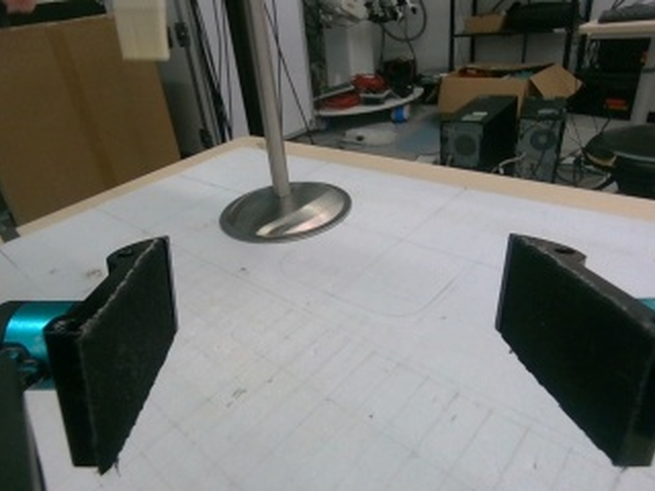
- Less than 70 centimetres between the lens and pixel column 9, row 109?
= no
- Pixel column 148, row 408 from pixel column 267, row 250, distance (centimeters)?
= 19.2
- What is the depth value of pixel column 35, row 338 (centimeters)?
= 7.0
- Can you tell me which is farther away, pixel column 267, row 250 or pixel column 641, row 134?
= pixel column 641, row 134
